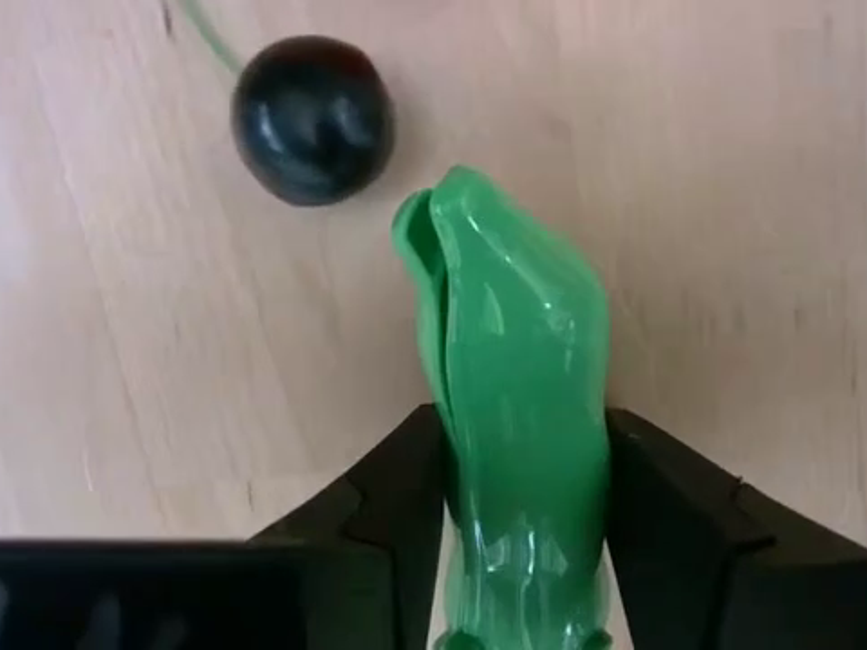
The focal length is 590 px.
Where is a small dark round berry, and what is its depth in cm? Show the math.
Pixel: (313, 120)
Opposite edges: (313, 37), (313, 206)
Span in the image = 206 - 37 = 169 px
Real span: about 2.5 cm
Distance from the camera = focal length * real span / span in the image = 590 * 2.5 / 169 = 8.7 cm
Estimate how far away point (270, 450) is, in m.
0.114
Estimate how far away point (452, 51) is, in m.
0.097
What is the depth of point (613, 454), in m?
0.089
